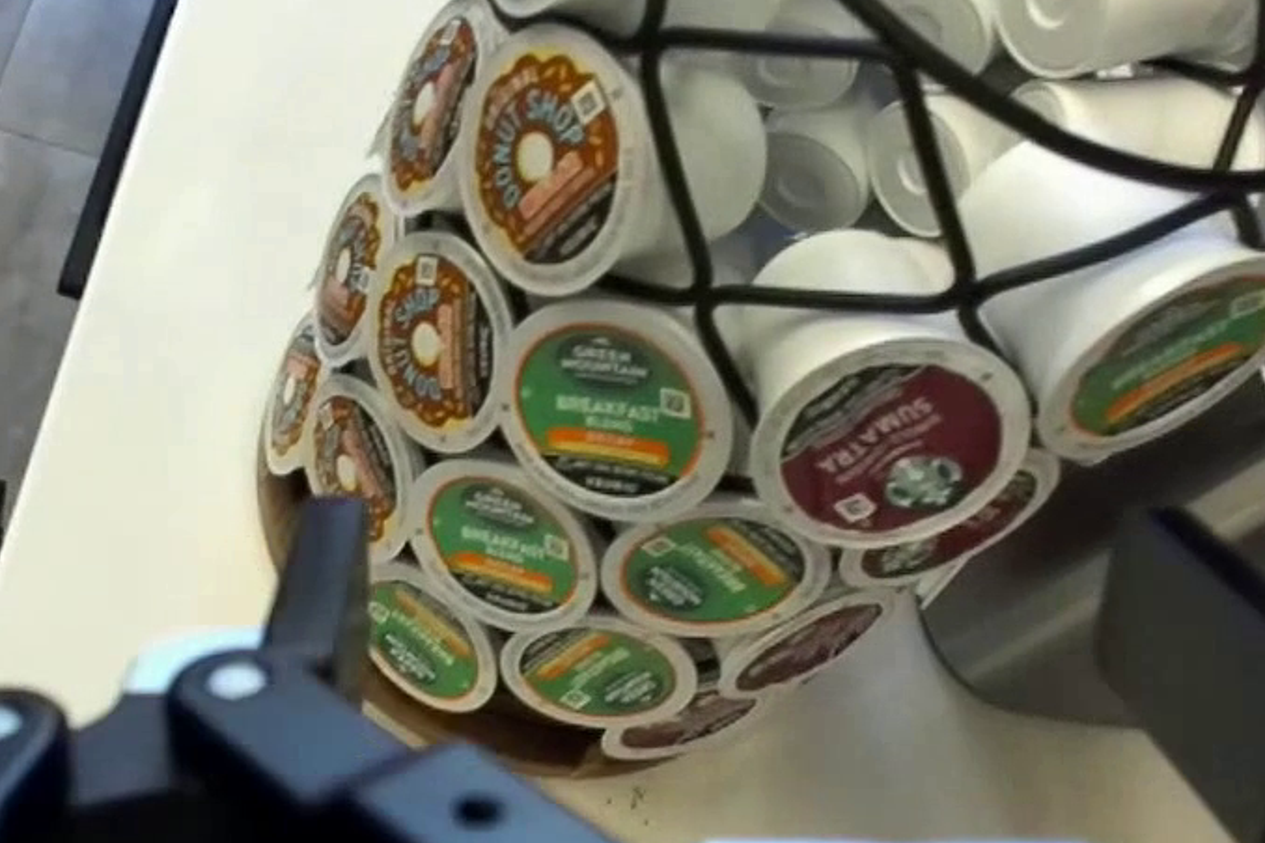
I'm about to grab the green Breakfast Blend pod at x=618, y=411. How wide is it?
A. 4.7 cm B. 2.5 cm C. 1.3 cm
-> A. 4.7 cm
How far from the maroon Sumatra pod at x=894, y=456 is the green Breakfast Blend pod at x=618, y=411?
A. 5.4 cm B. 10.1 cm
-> A. 5.4 cm
